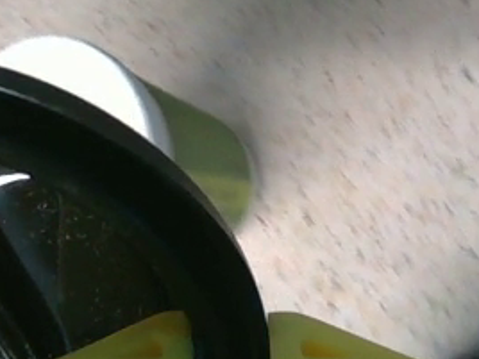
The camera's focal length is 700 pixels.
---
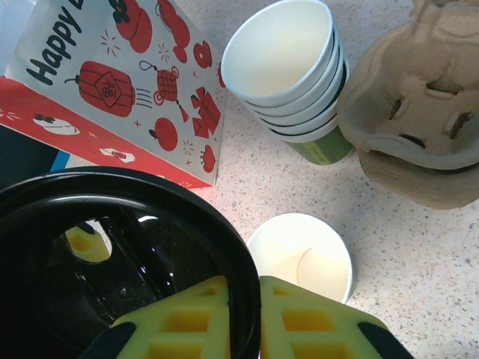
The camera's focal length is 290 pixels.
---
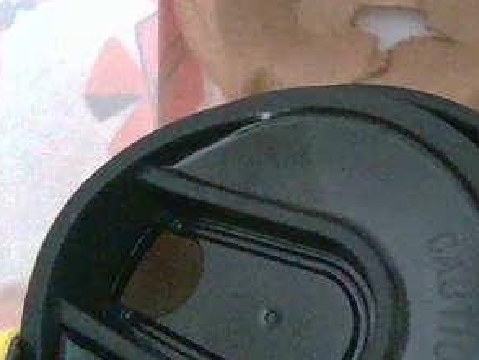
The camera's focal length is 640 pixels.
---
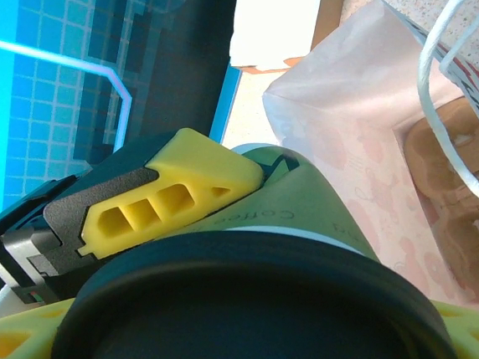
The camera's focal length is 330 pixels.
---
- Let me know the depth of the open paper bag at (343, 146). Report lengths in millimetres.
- 326 millimetres
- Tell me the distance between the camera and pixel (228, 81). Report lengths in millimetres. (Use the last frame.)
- 780 millimetres
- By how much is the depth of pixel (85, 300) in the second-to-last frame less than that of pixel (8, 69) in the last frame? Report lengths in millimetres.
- 460 millimetres
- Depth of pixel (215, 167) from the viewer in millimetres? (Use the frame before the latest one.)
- 99 millimetres
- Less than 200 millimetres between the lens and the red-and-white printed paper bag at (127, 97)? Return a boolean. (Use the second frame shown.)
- False
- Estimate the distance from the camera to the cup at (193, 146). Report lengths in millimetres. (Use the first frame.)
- 239 millimetres
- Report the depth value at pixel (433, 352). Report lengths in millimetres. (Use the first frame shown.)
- 275 millimetres
